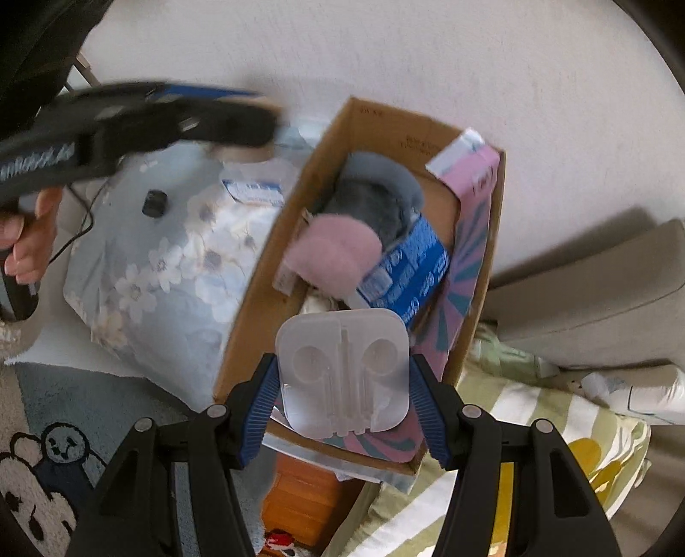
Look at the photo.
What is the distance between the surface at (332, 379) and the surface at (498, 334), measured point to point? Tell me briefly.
Close to 43.7 centimetres.

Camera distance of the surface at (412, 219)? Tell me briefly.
About 23.6 centimetres from the camera.

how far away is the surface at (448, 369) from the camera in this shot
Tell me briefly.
The depth is 18.2 centimetres.

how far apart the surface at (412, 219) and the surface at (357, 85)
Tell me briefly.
~17.7 centimetres

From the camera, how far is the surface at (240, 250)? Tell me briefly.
The depth is 29.2 centimetres.

